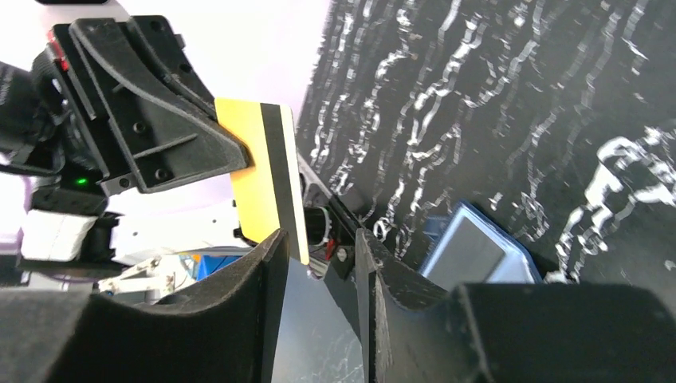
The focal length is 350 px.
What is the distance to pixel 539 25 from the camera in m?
0.293

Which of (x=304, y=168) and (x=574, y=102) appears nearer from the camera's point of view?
(x=574, y=102)

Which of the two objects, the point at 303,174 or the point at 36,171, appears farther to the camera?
the point at 303,174

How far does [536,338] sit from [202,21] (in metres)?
0.712

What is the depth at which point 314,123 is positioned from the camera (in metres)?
0.668

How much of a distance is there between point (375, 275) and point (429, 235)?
303mm

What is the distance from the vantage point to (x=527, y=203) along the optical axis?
0.944ft

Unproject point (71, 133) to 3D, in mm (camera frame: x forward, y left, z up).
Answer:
(245, 192, 44)

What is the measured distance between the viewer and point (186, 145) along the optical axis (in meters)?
0.195

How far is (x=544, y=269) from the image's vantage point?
10.66 inches

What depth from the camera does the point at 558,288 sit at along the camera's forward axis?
34mm

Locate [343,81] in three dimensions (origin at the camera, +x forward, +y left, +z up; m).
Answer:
(0.583, -0.009, 0.191)

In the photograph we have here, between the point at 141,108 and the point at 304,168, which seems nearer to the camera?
the point at 141,108

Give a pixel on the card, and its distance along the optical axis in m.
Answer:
(259, 171), 0.174 m

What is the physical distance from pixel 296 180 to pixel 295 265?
1.795 ft

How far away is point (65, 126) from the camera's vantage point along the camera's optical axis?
0.247 m

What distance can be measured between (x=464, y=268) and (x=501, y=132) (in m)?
0.130

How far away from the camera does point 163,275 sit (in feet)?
4.445
